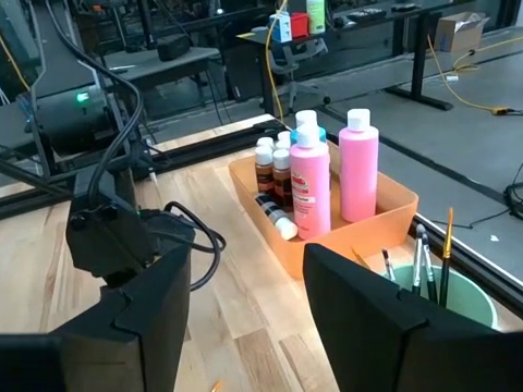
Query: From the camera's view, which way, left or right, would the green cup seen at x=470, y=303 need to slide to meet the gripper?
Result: left
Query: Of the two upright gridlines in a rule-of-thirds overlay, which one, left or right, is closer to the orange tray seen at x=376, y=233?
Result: right
